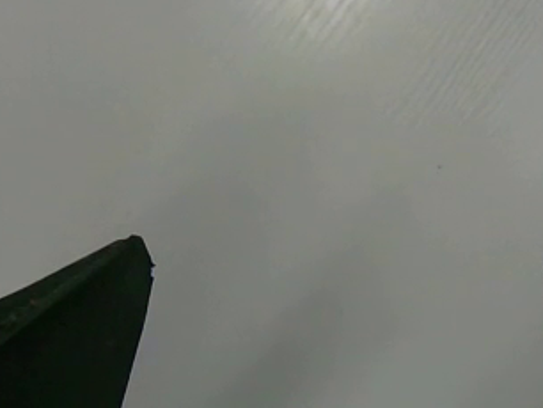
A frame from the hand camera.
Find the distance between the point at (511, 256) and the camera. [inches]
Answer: Approx. 14.3 inches
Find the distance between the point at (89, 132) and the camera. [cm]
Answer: Approx. 35.5 centimeters
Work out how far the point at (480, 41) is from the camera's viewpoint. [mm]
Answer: Approx. 342 millimeters
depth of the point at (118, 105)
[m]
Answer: Approx. 0.353 meters
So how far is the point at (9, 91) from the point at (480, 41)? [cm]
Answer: Approx. 23.3 centimeters
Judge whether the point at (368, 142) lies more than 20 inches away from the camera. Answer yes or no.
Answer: No
